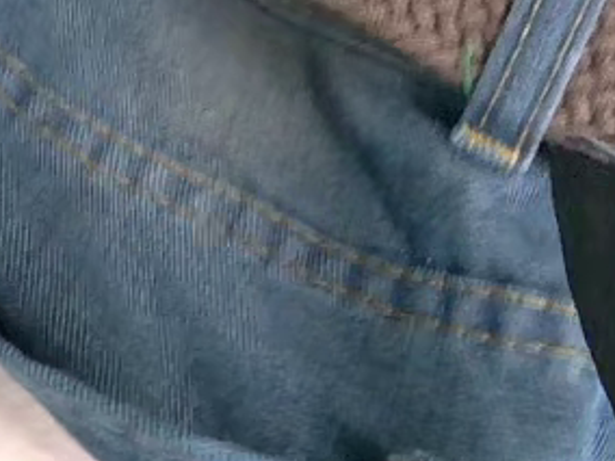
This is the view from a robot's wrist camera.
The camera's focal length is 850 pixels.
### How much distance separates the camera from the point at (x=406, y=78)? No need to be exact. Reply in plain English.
The point at (x=406, y=78) is at a depth of 133 millimeters.

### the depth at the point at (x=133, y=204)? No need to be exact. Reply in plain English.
In this image, the depth of the point at (x=133, y=204) is roughly 130 millimeters.

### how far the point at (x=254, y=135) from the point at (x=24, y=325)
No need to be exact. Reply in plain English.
Measured in 3D, the distance from the point at (x=254, y=135) to the point at (x=24, y=325) is 47 millimeters.

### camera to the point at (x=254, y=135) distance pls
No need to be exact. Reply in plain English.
Measured from the camera, the point at (x=254, y=135) is 135 millimeters away.

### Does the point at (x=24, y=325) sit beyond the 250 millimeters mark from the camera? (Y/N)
N

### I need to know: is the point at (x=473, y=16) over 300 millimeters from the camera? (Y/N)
N

